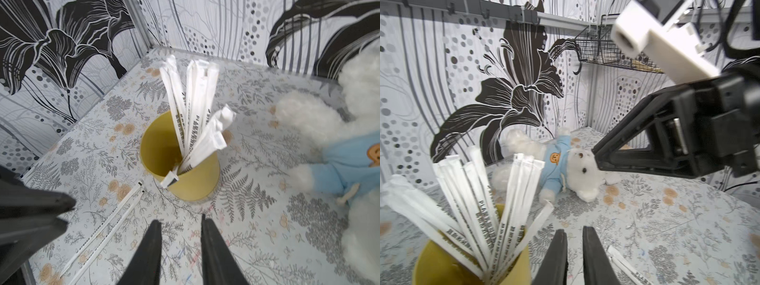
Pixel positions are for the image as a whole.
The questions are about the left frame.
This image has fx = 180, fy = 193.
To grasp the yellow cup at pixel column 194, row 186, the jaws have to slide right.
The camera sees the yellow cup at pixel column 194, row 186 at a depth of 26.4 centimeters.
